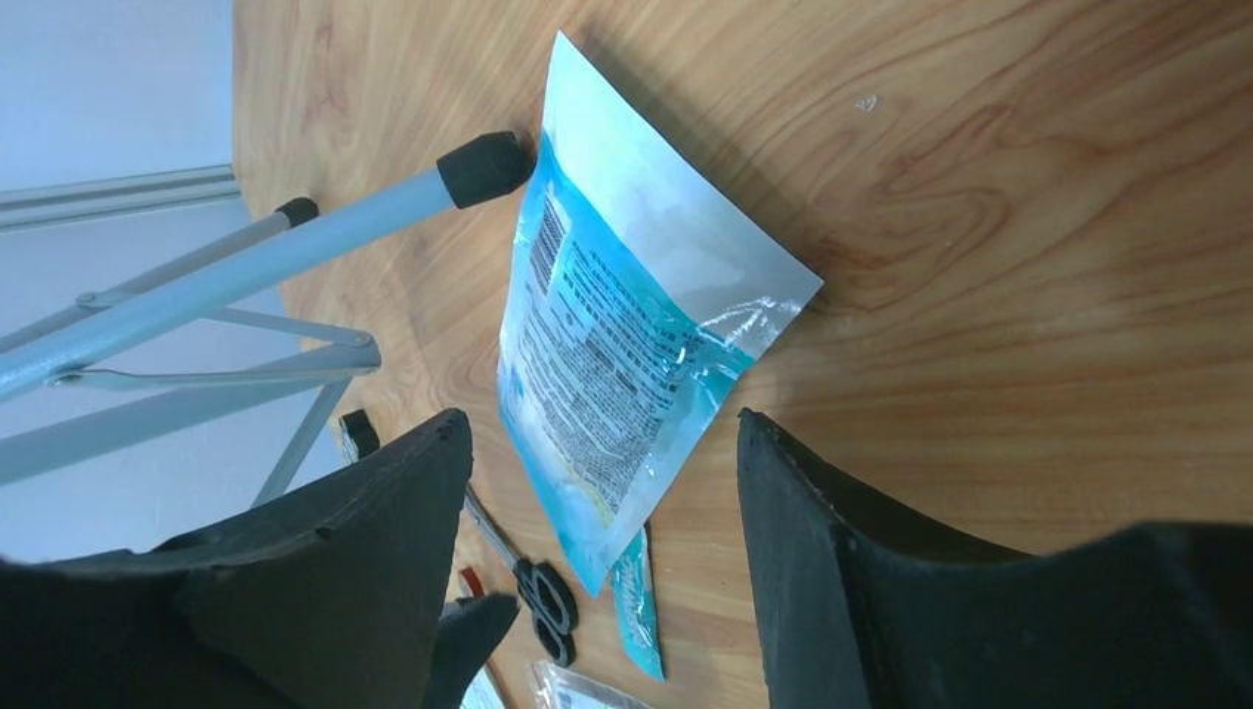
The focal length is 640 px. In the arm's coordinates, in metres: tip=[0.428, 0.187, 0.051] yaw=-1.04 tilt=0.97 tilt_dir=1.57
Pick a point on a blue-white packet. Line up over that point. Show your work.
Blue-white packet: at (659, 291)
Going straight down, the gripper lands at: (674, 394)
Offset right in the image ≈ -0.004 m
Offset up in the image ≈ 0.028 m
Image right, in the arm's axes = (cos(yaw), sin(yaw)) = (cos(-1.04), sin(-1.04)) = (0.506, -0.862)
Image up, in the arm's axes = (-sin(yaw), cos(yaw)) = (0.862, 0.506)
Move = offset right * image right + offset up * image up = -0.004 * (0.506, -0.862) + 0.028 * (0.862, 0.506) = (0.022, 0.018) m
Goal = tip + move = (0.428, 0.187) + (0.022, 0.018) = (0.450, 0.205) m
Distance to move = sqrt(0.022^2 + 0.018^2) = 0.028 m
Lined up already (within 0.02 m)? 0.028 >= 0.02, so no
